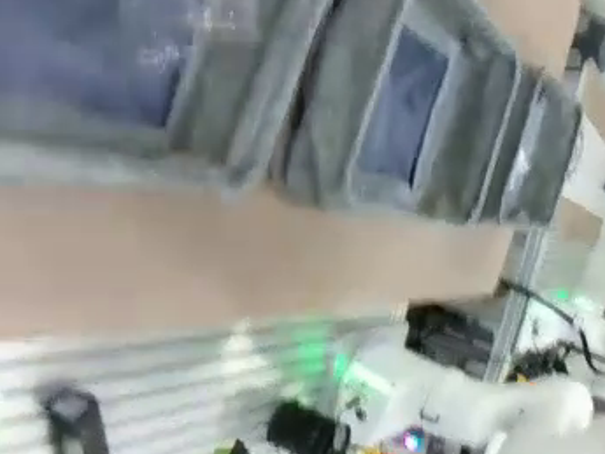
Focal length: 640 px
Judging by eye, the spot at (256, 78) is 0.421 metres from the camera.
Going straight from the spot at (39, 421) to the spot at (207, 286) covers 0.235 metres.
The distance separating the spot at (398, 141) and the spot at (602, 95) is roughly 1.752 metres.
Judging by eye, the spot at (174, 34) is 0.405 metres from the camera.
